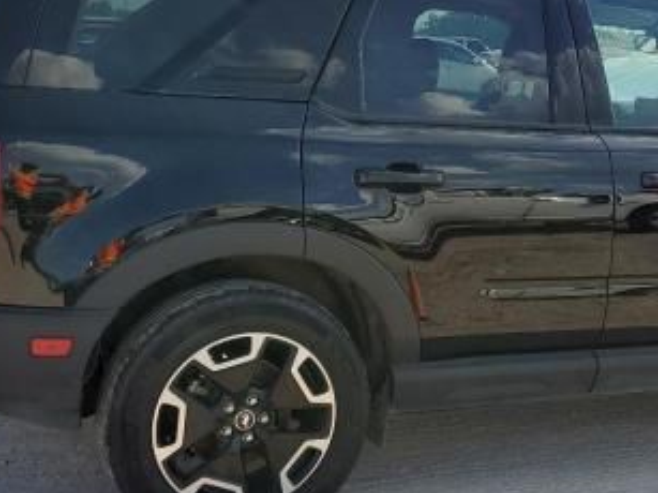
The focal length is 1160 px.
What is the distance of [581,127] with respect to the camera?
3902 millimetres

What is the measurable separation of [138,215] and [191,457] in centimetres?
77

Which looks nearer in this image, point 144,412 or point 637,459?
point 144,412

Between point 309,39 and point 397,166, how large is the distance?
48 cm

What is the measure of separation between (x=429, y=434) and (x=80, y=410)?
5.39 ft

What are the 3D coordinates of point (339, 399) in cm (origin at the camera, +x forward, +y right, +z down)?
(367, 4, 48)

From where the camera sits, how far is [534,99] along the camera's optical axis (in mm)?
3885

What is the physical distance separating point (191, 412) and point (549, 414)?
193cm

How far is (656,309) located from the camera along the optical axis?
13.2 feet

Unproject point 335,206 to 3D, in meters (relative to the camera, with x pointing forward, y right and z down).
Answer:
(3.56, 0.02, -0.12)

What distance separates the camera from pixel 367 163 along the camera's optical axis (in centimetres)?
359

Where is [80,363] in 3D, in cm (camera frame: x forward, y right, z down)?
(346, -72, 34)

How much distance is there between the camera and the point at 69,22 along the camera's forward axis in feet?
11.3

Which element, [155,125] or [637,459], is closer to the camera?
[155,125]

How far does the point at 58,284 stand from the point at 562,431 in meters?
2.27

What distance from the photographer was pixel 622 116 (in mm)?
3978

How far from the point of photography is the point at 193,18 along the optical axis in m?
3.55

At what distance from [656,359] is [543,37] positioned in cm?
121

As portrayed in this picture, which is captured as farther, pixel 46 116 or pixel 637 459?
pixel 637 459

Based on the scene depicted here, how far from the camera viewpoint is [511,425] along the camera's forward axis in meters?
4.79

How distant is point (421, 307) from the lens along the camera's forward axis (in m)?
3.72
